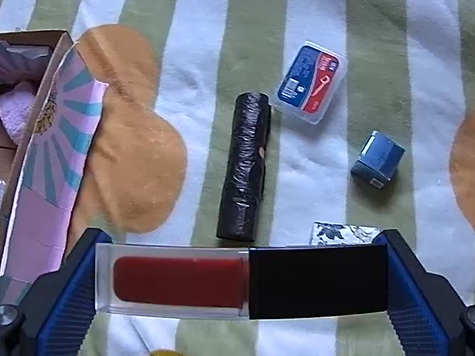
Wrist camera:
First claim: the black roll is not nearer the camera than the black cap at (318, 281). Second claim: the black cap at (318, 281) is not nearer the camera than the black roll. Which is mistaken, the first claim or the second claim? the second claim
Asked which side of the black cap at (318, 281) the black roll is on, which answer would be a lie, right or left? right
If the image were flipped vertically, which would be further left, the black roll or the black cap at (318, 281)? the black roll
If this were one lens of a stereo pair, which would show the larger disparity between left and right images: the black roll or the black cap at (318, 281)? the black cap
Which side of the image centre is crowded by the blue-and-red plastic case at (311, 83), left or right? right
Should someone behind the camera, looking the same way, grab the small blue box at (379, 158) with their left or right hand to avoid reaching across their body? right
